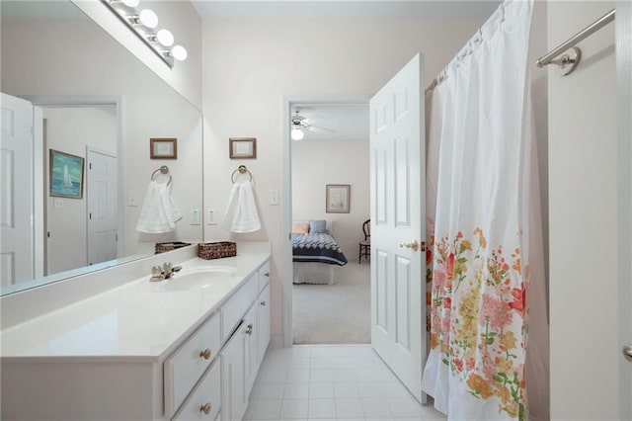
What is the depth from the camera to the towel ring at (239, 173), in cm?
222.4
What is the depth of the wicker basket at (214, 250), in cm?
196.7
